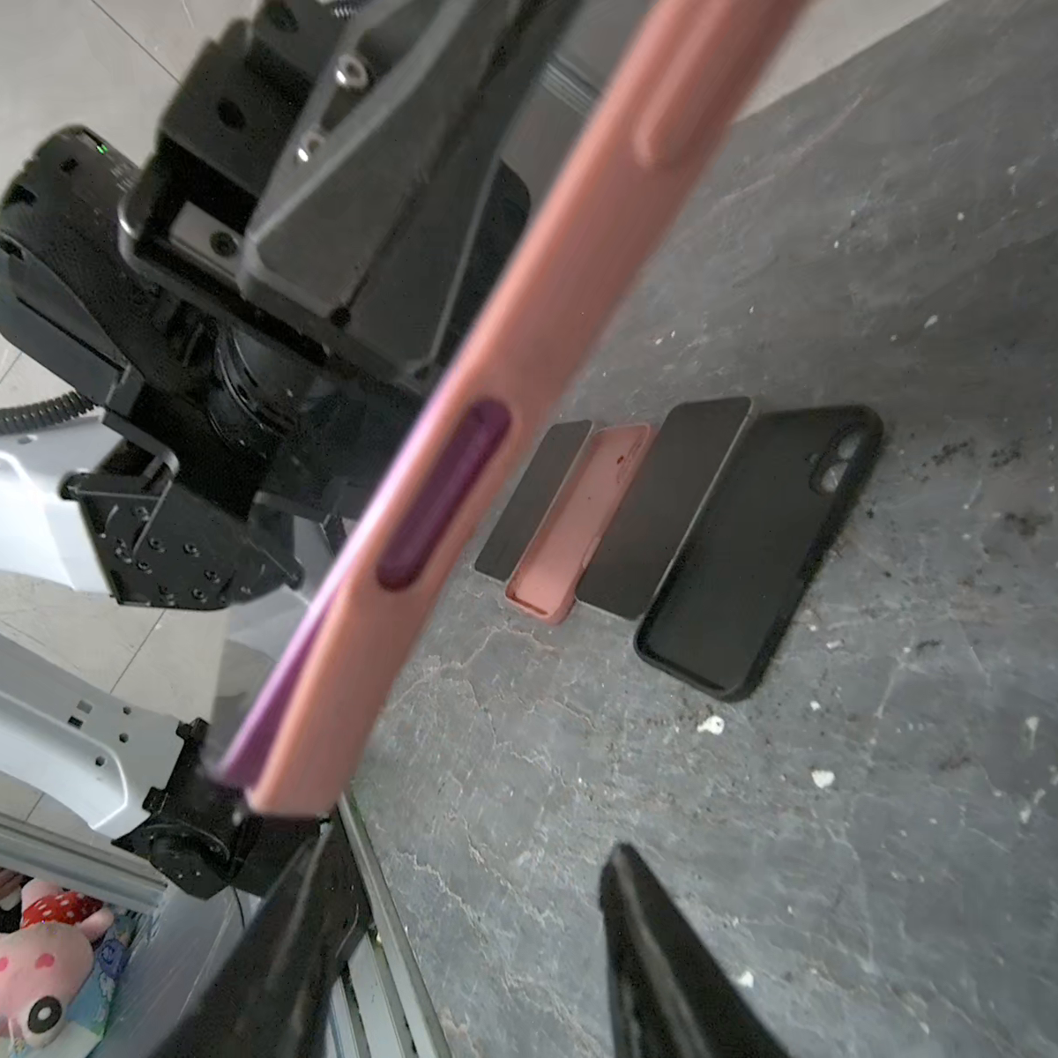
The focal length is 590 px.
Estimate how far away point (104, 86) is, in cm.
61.0
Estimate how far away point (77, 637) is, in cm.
66.9
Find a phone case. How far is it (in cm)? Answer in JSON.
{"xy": [543, 585], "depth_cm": 43.3}
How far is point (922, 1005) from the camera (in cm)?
17.3
